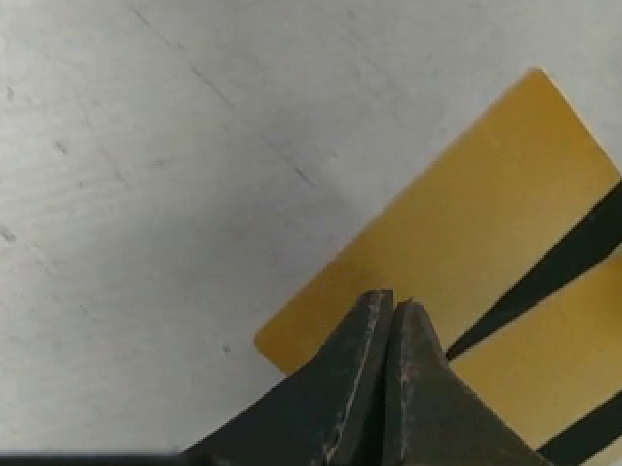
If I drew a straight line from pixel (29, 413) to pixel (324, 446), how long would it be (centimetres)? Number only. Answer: 10.5
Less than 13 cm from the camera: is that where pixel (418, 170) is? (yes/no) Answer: No
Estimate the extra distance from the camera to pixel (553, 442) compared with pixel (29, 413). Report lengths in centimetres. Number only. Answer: 2.7
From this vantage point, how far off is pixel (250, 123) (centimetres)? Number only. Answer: 16.0
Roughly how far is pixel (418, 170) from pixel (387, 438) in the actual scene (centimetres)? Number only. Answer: 9.2
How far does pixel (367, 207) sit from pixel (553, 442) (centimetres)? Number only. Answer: 8.0
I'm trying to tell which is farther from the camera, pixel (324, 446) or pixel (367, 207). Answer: pixel (367, 207)
